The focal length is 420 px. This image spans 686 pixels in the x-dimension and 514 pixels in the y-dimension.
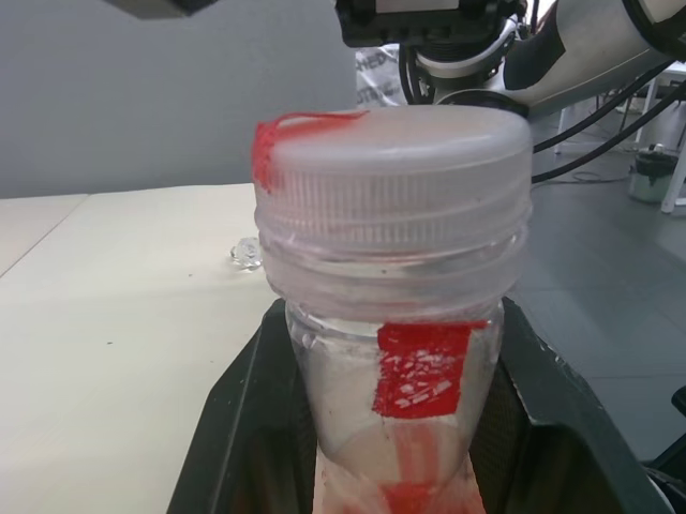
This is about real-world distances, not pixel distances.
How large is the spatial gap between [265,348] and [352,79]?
60.6cm

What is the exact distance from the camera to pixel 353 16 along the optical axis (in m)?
0.120

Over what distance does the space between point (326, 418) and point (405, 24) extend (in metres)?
0.108

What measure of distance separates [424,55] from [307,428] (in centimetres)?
27.2

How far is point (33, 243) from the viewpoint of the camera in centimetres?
47.6

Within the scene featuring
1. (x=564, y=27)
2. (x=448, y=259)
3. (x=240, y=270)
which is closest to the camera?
(x=448, y=259)

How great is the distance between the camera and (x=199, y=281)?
393 millimetres

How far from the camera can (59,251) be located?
457mm

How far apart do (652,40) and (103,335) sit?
0.411 m

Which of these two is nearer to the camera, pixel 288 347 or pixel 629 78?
pixel 288 347

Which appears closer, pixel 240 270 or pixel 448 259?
pixel 448 259

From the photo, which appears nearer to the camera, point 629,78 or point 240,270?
point 629,78

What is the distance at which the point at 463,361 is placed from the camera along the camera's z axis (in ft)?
0.189

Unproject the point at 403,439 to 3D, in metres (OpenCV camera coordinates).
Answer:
(0.009, 0.027, 0.061)

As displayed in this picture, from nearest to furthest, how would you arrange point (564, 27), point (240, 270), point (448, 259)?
point (448, 259) → point (564, 27) → point (240, 270)

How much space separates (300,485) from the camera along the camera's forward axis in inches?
2.56

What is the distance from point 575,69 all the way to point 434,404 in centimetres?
28.0

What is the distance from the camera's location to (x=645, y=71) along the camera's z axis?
0.250m

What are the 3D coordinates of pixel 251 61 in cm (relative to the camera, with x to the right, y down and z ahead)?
(-12.7, -26.9, 58.3)

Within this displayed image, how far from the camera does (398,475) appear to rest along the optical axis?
0.063 m

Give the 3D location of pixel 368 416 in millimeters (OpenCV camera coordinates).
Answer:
(4, 23, 60)

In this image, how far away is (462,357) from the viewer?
5.7cm

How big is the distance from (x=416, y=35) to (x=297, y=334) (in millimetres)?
100
